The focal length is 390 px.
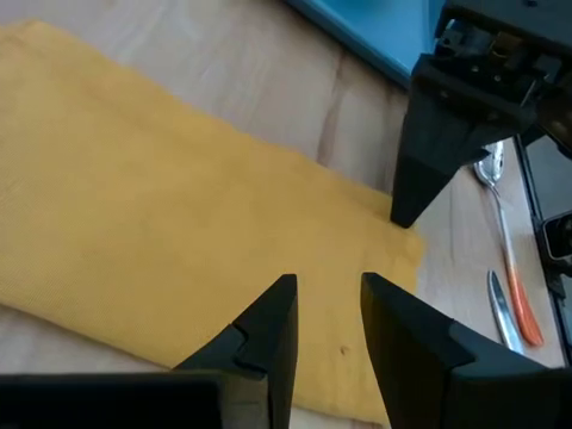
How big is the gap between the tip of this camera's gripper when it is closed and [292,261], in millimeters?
78

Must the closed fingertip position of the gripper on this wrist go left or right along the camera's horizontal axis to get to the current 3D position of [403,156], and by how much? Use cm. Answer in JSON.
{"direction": "right", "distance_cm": 5.2}

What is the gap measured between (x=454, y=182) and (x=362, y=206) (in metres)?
0.130

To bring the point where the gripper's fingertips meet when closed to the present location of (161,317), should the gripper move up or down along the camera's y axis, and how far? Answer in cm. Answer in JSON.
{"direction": "down", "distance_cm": 1.9}

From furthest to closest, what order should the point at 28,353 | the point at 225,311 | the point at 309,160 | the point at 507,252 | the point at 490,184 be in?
the point at 490,184 → the point at 507,252 → the point at 309,160 → the point at 225,311 → the point at 28,353

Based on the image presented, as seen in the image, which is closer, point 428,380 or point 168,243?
point 428,380

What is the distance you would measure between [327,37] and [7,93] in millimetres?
242

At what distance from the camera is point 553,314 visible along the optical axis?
30.5cm

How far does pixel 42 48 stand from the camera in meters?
0.181

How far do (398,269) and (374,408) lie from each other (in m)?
0.083

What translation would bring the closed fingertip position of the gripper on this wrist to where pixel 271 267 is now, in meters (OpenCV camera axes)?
(-0.018, 0.004, 0.071)

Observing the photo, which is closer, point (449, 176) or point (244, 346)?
point (244, 346)

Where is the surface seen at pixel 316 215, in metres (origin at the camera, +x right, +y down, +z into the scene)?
(0.016, 0.000, 0.207)

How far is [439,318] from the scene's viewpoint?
0.247 ft

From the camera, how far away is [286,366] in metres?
0.076

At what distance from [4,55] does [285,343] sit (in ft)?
0.595

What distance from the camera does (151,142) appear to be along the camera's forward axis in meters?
0.178

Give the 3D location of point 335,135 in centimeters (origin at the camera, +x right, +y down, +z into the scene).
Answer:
(3.4, -5.4, 26.5)

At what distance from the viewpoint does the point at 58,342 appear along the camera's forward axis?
0.438 feet

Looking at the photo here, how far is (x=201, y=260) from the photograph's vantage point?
0.165 m

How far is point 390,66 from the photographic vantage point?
324 millimetres

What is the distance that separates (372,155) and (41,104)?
20.1cm

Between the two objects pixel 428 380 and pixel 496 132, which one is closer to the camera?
pixel 428 380

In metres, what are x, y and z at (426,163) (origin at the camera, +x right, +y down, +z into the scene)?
(0.075, -0.027, 0.205)

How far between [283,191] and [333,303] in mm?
62

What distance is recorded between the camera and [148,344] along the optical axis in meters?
0.141

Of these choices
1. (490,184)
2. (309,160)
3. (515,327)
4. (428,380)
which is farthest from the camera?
(490,184)
